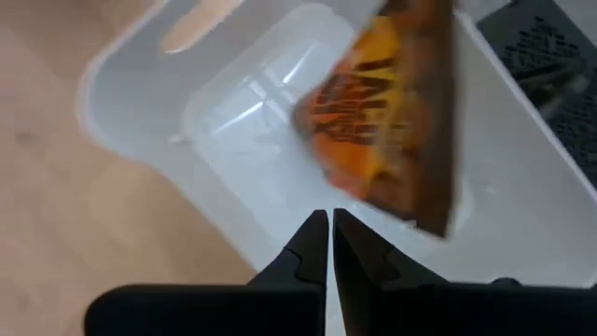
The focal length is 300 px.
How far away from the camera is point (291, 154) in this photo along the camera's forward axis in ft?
0.629

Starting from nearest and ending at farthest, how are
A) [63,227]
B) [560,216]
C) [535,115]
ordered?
[535,115], [560,216], [63,227]

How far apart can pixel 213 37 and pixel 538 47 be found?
1.730 ft

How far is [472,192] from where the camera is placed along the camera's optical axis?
0.193 meters

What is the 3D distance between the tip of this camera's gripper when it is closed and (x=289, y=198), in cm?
8.8

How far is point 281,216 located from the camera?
19.6 centimetres

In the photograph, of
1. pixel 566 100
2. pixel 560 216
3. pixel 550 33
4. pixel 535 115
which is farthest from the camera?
pixel 550 33

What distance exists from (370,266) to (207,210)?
0.495ft

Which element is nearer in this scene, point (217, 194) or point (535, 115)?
point (535, 115)

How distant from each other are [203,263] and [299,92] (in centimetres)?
12.8

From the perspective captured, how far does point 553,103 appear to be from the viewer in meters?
0.159

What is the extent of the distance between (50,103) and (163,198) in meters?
0.090

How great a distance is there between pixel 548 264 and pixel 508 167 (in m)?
0.048

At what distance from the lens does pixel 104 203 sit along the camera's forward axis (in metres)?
0.192

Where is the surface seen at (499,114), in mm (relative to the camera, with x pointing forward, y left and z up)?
(129, -86, 24)

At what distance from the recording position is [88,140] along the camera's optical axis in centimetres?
18.8

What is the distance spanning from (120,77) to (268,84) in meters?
0.088

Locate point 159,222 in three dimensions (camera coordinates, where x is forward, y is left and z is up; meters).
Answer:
(0.195, 0.092, -0.034)

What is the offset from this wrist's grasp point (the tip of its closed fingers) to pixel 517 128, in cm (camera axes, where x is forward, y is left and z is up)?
(1.7, -8.1, 3.6)

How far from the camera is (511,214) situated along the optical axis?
0.166 metres

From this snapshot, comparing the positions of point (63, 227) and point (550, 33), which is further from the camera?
point (550, 33)

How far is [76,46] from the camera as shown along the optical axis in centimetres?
18.2

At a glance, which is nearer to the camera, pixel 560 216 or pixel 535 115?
pixel 535 115

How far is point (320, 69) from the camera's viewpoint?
0.186 m

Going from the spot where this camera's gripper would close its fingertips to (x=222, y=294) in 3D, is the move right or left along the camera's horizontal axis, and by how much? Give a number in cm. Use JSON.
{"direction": "left", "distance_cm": 1.9}

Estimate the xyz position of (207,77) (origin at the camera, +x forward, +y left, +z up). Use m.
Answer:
(0.187, 0.057, 0.058)

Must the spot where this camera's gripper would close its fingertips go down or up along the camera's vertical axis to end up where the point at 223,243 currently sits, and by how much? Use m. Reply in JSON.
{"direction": "down", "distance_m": 0.030}
